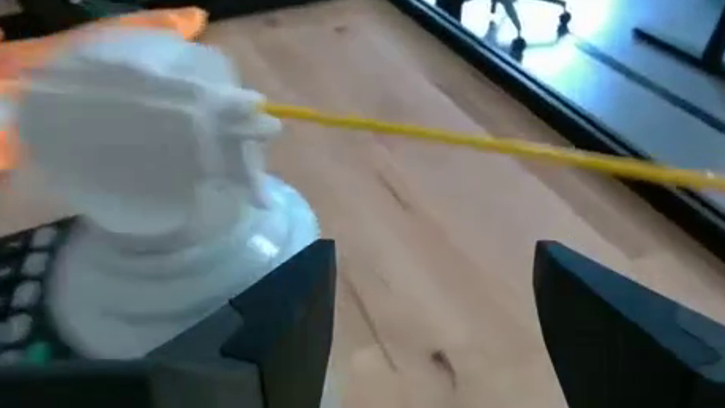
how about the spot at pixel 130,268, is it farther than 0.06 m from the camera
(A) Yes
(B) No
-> A
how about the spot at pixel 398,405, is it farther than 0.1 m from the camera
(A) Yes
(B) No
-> A
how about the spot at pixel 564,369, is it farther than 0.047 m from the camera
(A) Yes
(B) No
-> A
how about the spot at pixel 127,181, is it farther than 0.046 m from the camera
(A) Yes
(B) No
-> A
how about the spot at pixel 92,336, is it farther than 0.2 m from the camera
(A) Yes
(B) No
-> B
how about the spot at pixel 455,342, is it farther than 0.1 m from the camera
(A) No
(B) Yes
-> B
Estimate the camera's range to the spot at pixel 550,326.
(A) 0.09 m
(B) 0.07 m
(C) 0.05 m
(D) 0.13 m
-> A
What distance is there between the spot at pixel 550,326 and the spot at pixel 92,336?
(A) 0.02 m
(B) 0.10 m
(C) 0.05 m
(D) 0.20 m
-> B
